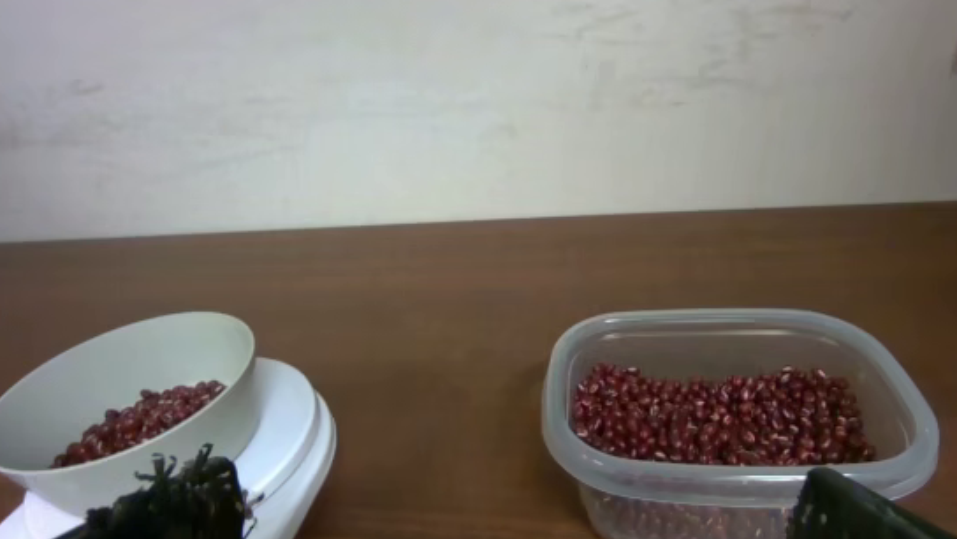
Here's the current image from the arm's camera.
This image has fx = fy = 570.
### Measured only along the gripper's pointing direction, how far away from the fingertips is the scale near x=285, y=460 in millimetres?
The approach depth from the fingertips to the scale near x=285, y=460 is about 155 millimetres.

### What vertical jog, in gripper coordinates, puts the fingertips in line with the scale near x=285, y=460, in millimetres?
The TCP, moving up or down in the gripper's own frame to center on the scale near x=285, y=460, needs to go 133 millimetres down.

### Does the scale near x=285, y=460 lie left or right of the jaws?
From the hand's current position, the scale near x=285, y=460 is to the left.

